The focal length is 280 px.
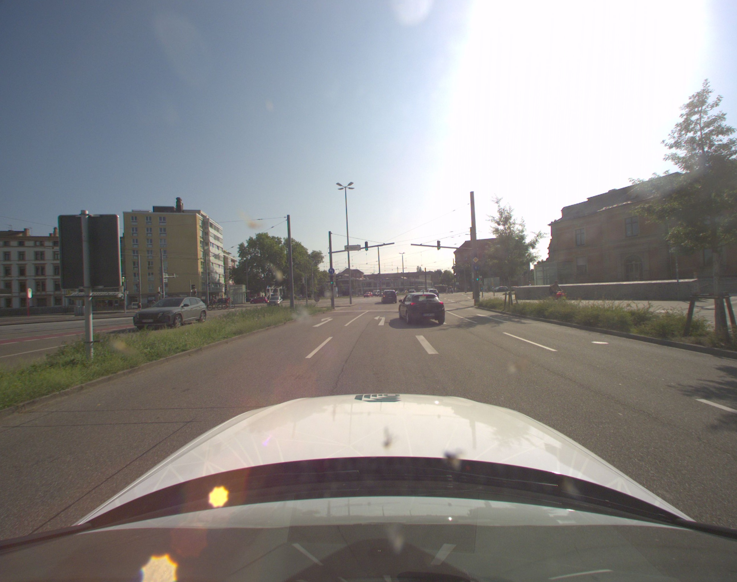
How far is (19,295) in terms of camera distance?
61.1 m

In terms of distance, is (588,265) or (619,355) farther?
(588,265)

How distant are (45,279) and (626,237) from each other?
110 meters

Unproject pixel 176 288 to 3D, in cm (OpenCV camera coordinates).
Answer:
(-4843, -27, 6777)

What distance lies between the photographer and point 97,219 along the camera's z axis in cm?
612

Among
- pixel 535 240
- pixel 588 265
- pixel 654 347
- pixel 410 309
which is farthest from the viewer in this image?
pixel 588 265

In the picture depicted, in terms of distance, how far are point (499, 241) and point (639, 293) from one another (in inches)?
481

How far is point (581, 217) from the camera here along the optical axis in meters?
39.7

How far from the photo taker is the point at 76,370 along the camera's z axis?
4.62m

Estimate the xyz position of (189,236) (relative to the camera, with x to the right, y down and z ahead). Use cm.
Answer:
(-4584, -1311, 6849)

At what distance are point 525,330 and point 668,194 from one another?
5.28m

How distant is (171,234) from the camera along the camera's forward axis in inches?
2661

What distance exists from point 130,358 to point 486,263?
1980cm

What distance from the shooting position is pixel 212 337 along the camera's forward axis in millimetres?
8870

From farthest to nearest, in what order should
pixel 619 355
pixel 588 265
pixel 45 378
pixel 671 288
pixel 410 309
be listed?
pixel 588 265
pixel 671 288
pixel 410 309
pixel 619 355
pixel 45 378

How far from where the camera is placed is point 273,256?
74.4 m

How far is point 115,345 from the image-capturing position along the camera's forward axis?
7173mm

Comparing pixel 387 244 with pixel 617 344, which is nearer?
pixel 617 344

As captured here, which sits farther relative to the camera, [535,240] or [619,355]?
[535,240]

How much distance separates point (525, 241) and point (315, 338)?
15.1 meters

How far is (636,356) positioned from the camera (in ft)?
19.4

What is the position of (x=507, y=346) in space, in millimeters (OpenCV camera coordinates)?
(3570, 1507, 7333)

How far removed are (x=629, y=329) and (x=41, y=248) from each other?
99.1 meters
